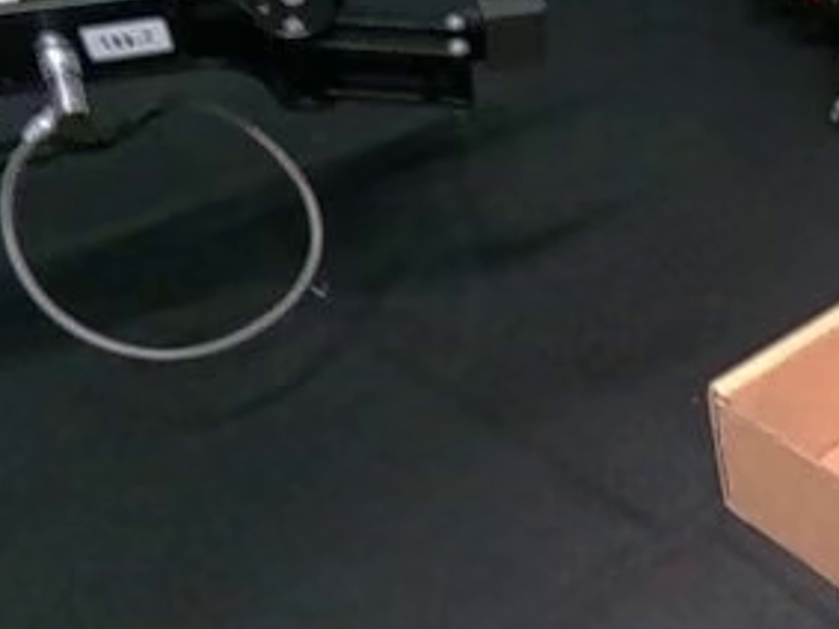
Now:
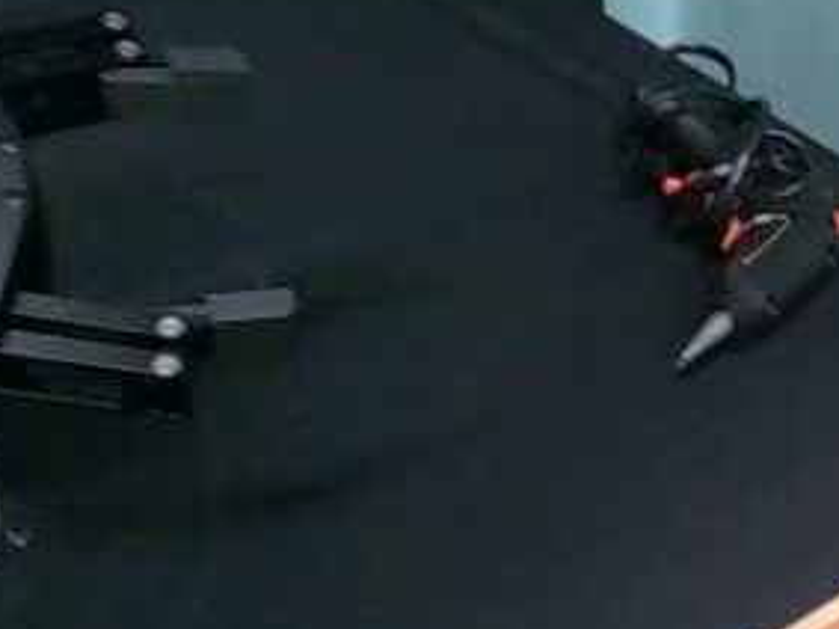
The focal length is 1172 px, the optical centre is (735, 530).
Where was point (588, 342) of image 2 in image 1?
[749, 118]
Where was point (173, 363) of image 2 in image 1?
[463, 47]
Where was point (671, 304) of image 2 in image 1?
[815, 87]
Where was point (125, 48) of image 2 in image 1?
out of view
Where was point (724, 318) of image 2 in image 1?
out of view
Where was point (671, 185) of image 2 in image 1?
out of view
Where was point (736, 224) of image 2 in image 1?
out of view
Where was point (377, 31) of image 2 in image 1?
out of view
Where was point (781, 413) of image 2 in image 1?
out of view
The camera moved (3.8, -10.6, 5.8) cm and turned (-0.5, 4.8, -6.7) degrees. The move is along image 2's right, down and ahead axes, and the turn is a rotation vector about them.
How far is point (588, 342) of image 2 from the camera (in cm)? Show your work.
In image 1: (749, 118)
Lens distortion: small
Corrected for the turn = (749, 118) rotated by (0.5, -4.8, 6.7) degrees = (700, 105)
Disparity in y = 105 − 342 = -237 px
Pixels from centre = 105 − 530 = -425 px
Depth = (focal length × move down − pixels from centre × move ahead) ÷ disparity = (1172 × (-10.6) − (-425) × 5.8) ÷ (-237) = (-12423.2 − (-2465)) ÷ (-237) = -9958.2 ÷ (-237) = 42.0 cm
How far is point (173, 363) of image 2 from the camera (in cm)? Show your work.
In image 1: (463, 47)
Lens distortion: small
Corrected for the turn = (463, 47) rotated by (0.5, -4.8, 6.7) degrees = (417, -11)
Disparity in y = -11 − 363 = -374 px
Pixels from centre = -11 − 530 = -541 px
Depth = (focal length × move down − pixels from centre × move ahead) ÷ disparity = (1172 × (-10.6) − (-541) × 5.8) ÷ (-374) = (-12423.2 − (-3137.8)) ÷ (-374) = -9285.4 ÷ (-374) = 24.8 cm
